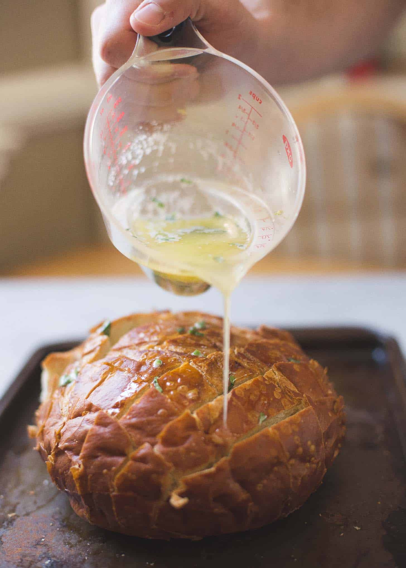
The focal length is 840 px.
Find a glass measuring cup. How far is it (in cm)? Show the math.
Pixel: (193, 153)
Endpoints: (142, 37), (240, 275)
Span in pixels = √((240 − 142)² + (275 − 37)²) = 257 px
True span ≈ 13.5 cm
Distance from the camera = focal length × true span ÷ span in pixels = 840 × 13.5 ÷ 257 = 44.1 cm
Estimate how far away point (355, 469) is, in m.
0.445
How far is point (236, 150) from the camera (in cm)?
46.1
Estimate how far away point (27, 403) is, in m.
0.507
